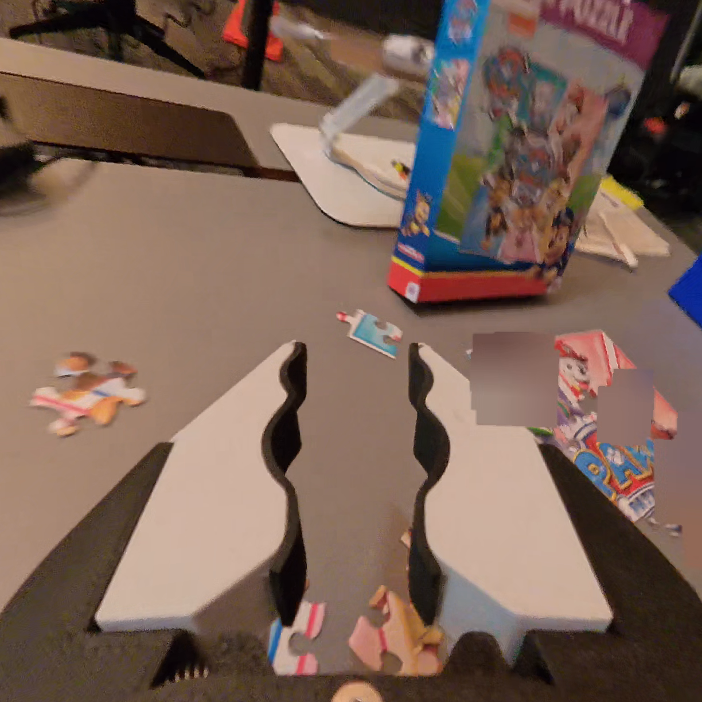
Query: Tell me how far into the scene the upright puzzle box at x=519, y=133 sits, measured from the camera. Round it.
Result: Estimated at 34 cm.
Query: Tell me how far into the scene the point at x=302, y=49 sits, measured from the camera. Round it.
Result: Estimated at 296 cm.
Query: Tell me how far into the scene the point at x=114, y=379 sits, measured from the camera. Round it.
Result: Estimated at 25 cm.
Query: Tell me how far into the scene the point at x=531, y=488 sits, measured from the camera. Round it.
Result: Estimated at 8 cm.
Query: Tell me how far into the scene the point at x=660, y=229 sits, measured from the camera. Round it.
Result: Estimated at 76 cm.
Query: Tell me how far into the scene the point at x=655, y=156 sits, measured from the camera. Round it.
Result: Estimated at 214 cm.
